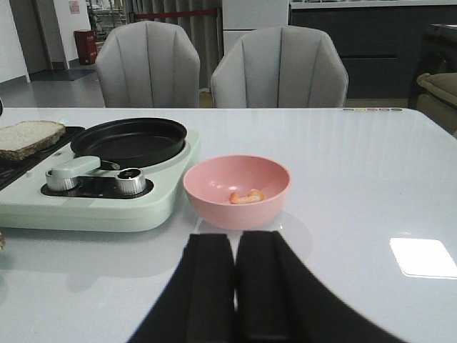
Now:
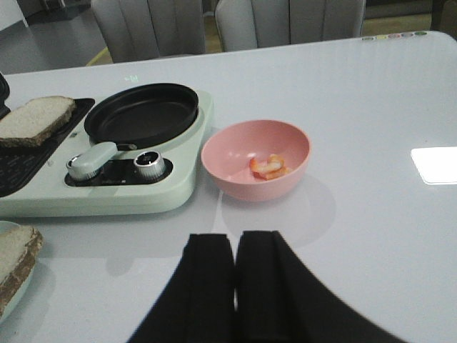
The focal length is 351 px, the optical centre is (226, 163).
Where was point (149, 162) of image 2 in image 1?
[130, 177]
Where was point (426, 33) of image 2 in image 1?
[402, 109]
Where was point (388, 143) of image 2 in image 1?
[366, 192]
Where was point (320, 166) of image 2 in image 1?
[300, 206]
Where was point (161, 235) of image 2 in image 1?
[131, 256]
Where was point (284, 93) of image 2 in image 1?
[269, 144]
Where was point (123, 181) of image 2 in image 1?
[101, 194]
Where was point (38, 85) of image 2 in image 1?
[31, 118]
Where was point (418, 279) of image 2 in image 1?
[394, 314]
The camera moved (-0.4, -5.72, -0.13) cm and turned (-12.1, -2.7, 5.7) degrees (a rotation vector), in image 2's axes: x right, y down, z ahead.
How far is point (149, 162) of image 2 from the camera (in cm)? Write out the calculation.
In image 1: (130, 177)
Lens distortion: small
With the camera's turn undone = (130, 177) rotated by (12.1, 2.7, -5.7) degrees = (145, 111)
Parallax in y = 111 - 162 = -51 px
Pixels from centre = 111 - 163 = -52 px
Depth = (focal length * move down - pixels from centre * move ahead) / parallax = (351 * (-5.72) - (-52) * (-0.13)) / (-51) = (-2007.72 - 6.76) / (-51) = -2014.48 / (-51) = 39.5 cm
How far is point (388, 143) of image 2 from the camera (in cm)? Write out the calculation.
In image 1: (366, 192)
Lens distortion: small
With the camera's turn undone = (366, 192) rotated by (12.1, 2.7, -5.7) degrees = (385, 102)
Parallax in y = 102 - 143 = -41 px
Pixels from centre = 102 - 163 = -61 px
Depth = (focal length * move down - pixels from centre * move ahead) / parallax = (351 * (-5.72) - (-61) * (-0.13)) / (-41) = (-2007.72 - 7.93) / (-41) = -2015.65 / (-41) = 49.2 cm
